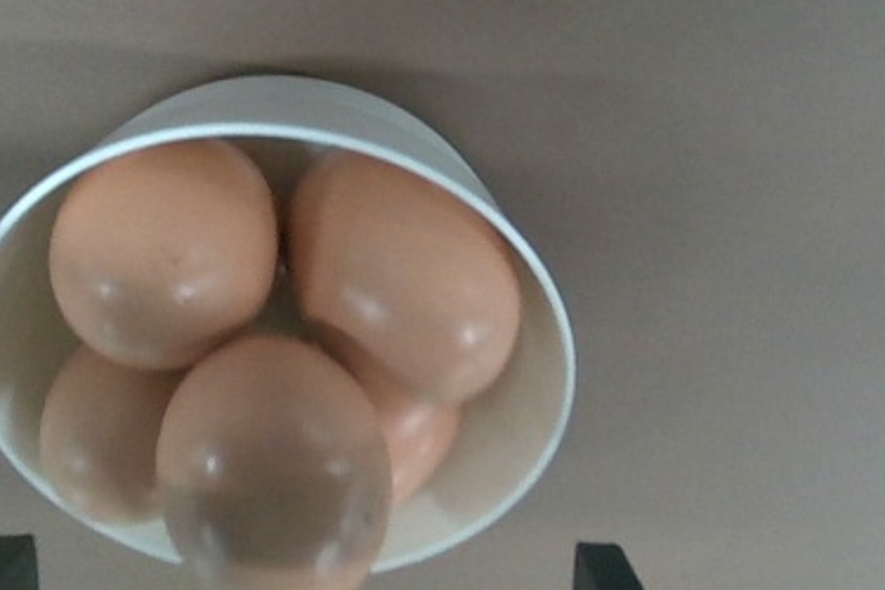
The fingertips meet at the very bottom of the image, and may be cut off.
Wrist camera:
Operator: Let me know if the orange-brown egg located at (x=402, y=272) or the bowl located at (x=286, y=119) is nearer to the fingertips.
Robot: My pick is the orange-brown egg.
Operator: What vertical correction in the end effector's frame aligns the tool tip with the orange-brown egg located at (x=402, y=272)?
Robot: Move 5.3 cm up.
